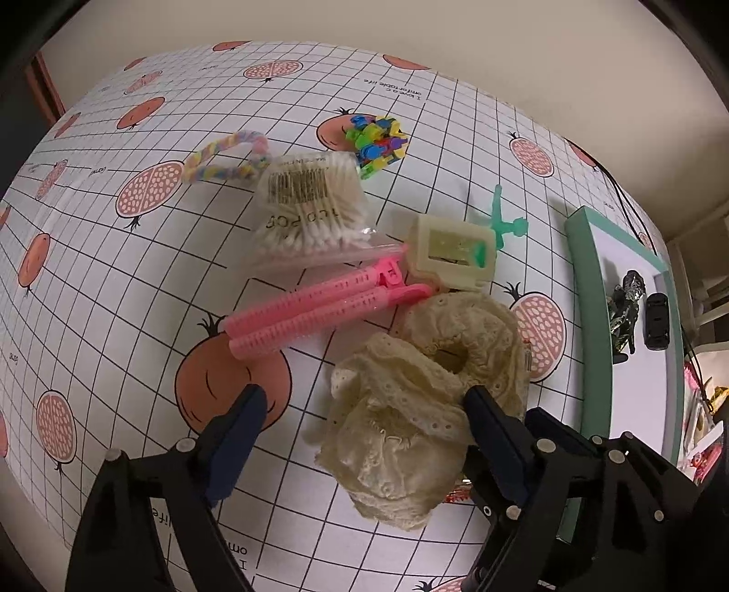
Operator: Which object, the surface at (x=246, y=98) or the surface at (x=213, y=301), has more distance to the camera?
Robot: the surface at (x=246, y=98)
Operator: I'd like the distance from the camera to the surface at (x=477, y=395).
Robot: 0.095m
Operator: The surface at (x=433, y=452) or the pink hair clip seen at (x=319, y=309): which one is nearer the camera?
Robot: the surface at (x=433, y=452)
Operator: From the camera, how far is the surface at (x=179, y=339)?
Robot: 0.140m
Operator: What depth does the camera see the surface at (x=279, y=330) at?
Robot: 0.130m
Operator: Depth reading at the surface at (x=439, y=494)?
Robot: 0.097m
